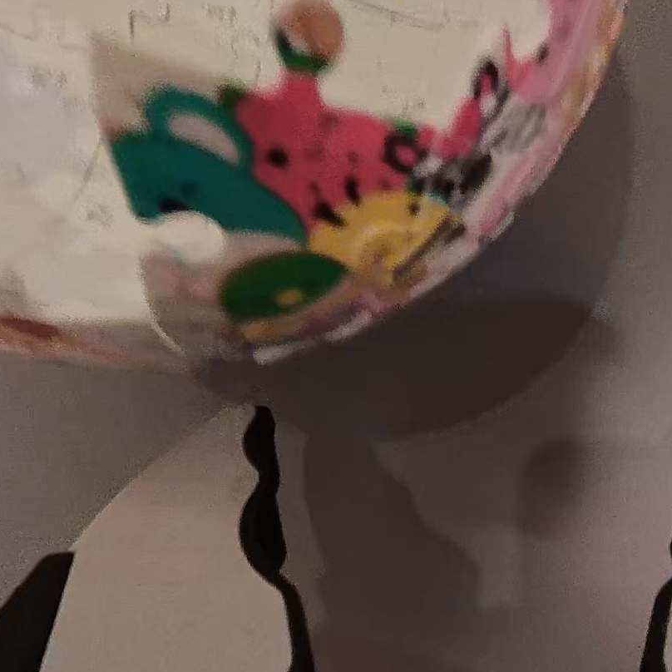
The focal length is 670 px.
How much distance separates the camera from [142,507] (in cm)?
10.0

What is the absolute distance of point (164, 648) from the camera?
0.247ft

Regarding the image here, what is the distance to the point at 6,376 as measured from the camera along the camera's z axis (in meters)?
0.19

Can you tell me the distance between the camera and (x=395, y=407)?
17.3 centimetres

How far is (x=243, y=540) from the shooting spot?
90mm

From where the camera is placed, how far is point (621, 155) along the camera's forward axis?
15.7 cm
